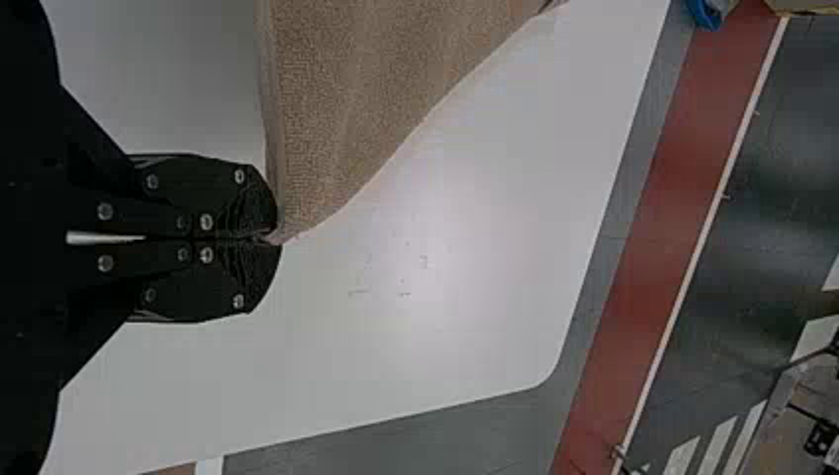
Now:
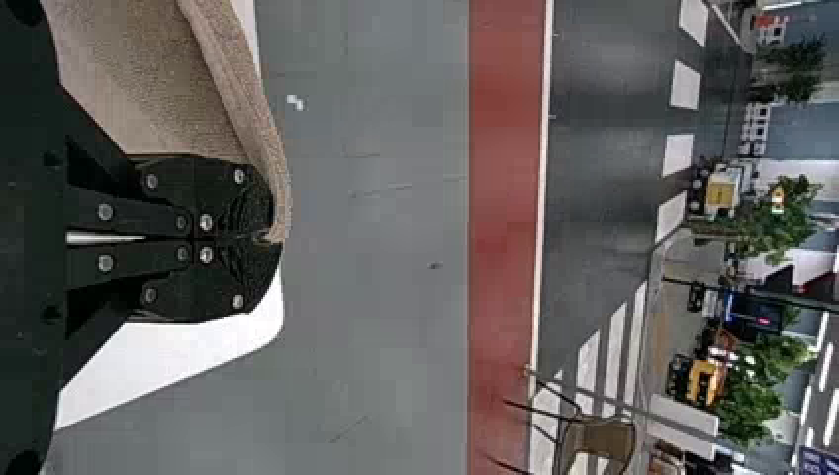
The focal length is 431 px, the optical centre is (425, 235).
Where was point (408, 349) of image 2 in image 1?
[518, 392]
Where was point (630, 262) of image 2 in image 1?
[754, 374]
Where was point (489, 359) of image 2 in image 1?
[585, 428]
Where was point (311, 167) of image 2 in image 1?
hidden
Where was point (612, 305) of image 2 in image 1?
[721, 415]
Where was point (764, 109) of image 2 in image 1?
out of view
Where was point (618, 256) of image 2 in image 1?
[744, 363]
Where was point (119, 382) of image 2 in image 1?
[442, 390]
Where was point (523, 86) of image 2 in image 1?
[708, 159]
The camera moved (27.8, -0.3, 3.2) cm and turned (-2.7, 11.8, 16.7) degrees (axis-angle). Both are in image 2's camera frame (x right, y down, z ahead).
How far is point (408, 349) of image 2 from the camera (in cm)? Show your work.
Match in image 1: (518, 392)
Lens distortion: small
Corrected for the turn = (518, 392) rotated by (2.7, -11.8, -16.7) degrees = (465, 346)
Shift in x = 465 - 408 = 57 px
Pixels from centre = 465 - 425 = 40 px
Depth = (focal length × move right - pixels from centre × move ahead) / shift = (431 × 27.8 - 40 × 3.2) / 57 = (11981.8 - 128) / 57 = 11853.8 / 57 = 208.0 cm
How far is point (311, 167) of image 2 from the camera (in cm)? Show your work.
Match in image 1: hidden, so can't triangulate
Depth ≈ 151.3 cm
